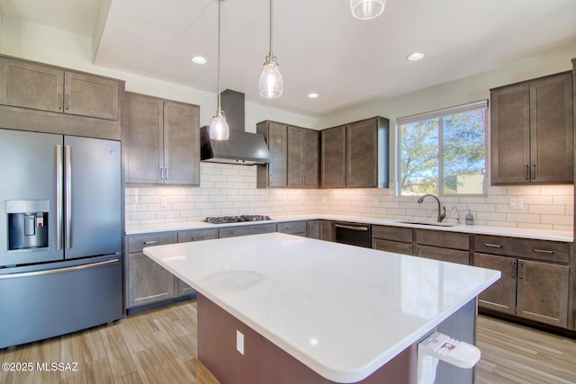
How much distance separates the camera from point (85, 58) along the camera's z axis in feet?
9.82

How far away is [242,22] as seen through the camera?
2275 millimetres

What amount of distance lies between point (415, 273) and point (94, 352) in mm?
2533

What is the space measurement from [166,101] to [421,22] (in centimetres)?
275

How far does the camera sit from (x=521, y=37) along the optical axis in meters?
2.54

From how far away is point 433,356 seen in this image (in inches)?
38.0

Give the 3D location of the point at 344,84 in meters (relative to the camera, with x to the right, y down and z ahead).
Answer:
(0.72, -1.37, 3.65)

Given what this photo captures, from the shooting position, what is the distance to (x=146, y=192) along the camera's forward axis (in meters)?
3.47

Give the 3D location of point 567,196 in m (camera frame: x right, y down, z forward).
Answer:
(2.76, 0.04, 2.81)

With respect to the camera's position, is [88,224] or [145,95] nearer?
[88,224]

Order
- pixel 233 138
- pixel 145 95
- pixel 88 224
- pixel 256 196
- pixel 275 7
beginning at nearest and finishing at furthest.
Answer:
pixel 275 7, pixel 88 224, pixel 145 95, pixel 233 138, pixel 256 196

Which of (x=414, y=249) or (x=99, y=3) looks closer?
(x=99, y=3)

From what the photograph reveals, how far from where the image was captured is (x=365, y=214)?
4531 mm

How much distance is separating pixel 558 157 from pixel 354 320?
2.97 metres

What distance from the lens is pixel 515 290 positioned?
271 cm

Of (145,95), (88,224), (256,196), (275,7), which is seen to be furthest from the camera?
(256,196)

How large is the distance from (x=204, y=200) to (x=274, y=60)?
2.73 metres

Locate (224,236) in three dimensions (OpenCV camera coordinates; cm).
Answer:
(-78, 54, 351)

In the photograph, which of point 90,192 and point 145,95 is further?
point 145,95

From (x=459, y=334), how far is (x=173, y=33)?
2.94 metres

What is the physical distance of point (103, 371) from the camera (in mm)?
2062

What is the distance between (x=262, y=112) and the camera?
458 centimetres

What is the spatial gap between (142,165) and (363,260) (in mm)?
2687
